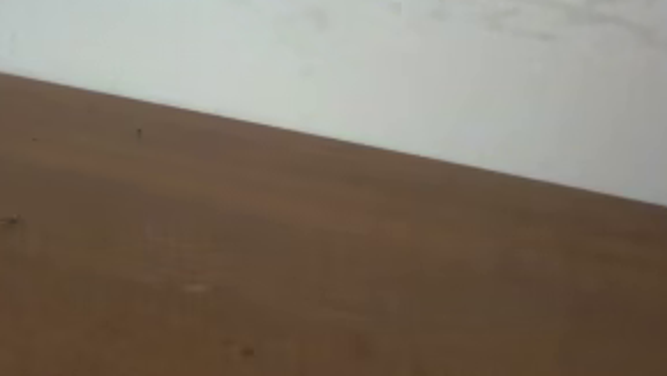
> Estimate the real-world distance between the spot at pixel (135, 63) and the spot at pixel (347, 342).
Measured point to point, the spot at pixel (135, 63) and the spot at pixel (347, 342) are 13.7 inches apart.
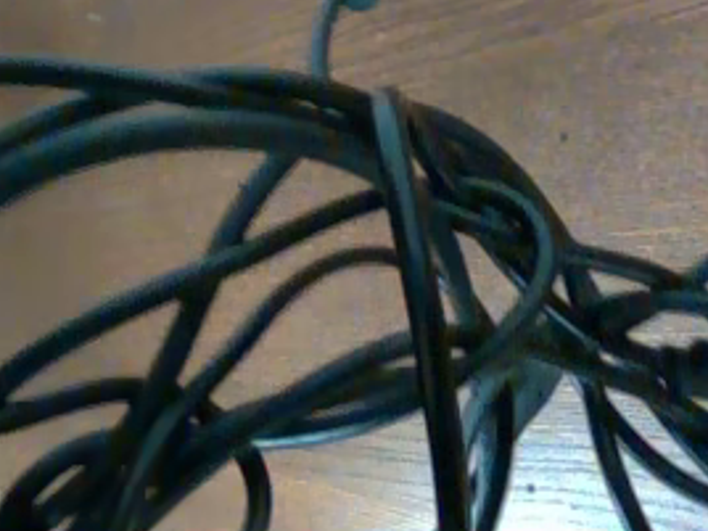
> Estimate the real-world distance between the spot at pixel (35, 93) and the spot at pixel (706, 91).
Measured point to point, the spot at pixel (35, 93) and the spot at pixel (706, 91) are 19.6 inches apart.
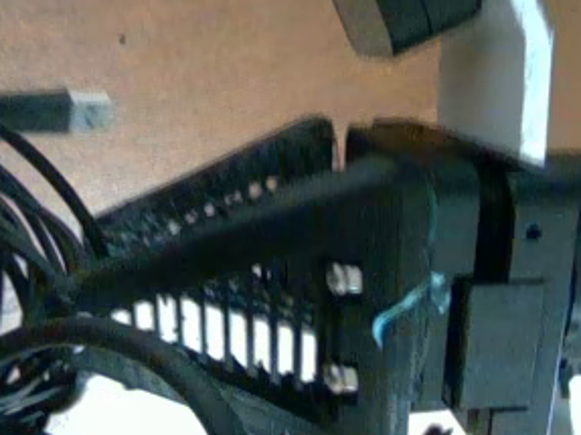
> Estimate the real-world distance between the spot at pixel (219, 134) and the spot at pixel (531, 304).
Measured point to point, the spot at pixel (219, 134) and the spot at pixel (531, 304) are 12.5 inches apart.
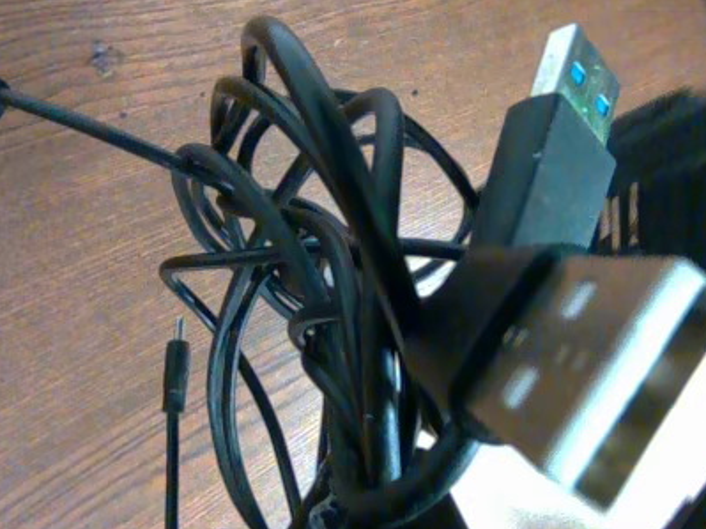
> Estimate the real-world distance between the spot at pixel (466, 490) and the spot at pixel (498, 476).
Measured point to point, the spot at pixel (466, 490) and the spot at pixel (498, 476) are 1.1 inches apart.
